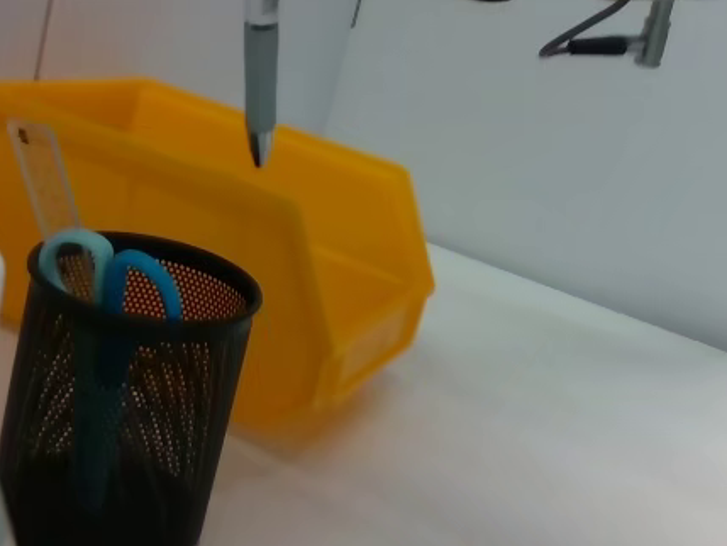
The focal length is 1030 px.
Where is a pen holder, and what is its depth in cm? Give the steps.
Position in the image: (119, 399)
Edge pixels: (8, 396), (226, 430)
Size in pixels = √((226 − 8)² + (430 − 396)²) = 221 px
Physical size ≈ 7.6 cm
Depth = focal length × physical size ÷ size in pixels = 1030 × 7.6 ÷ 221 = 35.4 cm
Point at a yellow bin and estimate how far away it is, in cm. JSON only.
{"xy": [322, 222], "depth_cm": 59.2}
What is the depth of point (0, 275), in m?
0.15
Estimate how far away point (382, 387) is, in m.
0.59
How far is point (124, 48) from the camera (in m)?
0.61
